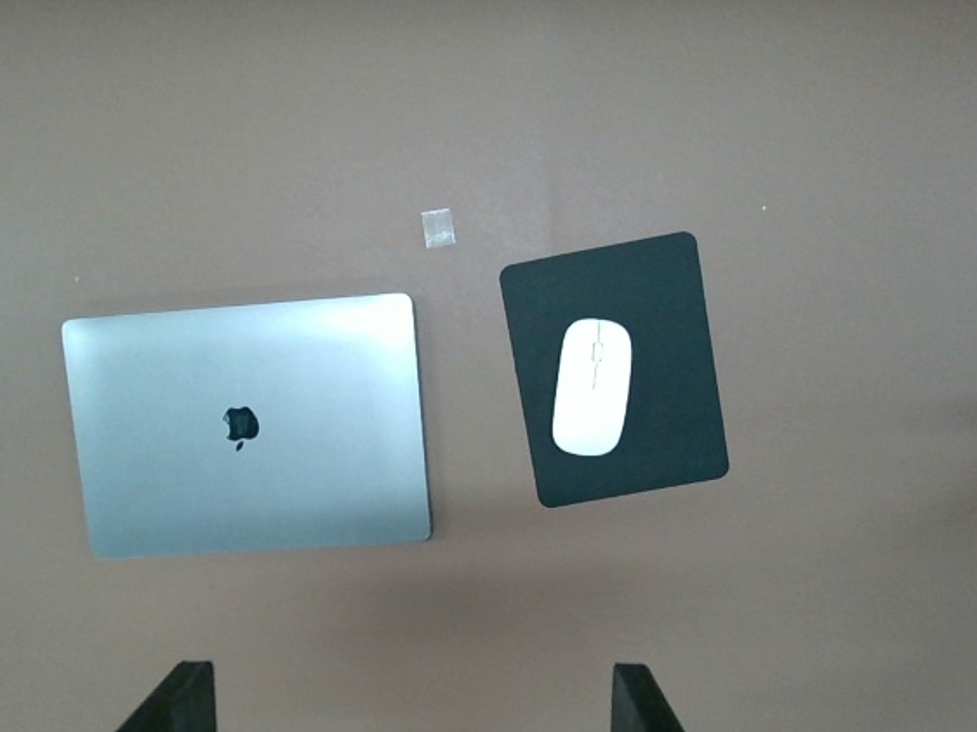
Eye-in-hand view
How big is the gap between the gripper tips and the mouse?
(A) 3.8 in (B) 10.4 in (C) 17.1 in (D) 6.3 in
C
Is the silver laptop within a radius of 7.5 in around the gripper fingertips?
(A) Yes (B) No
B
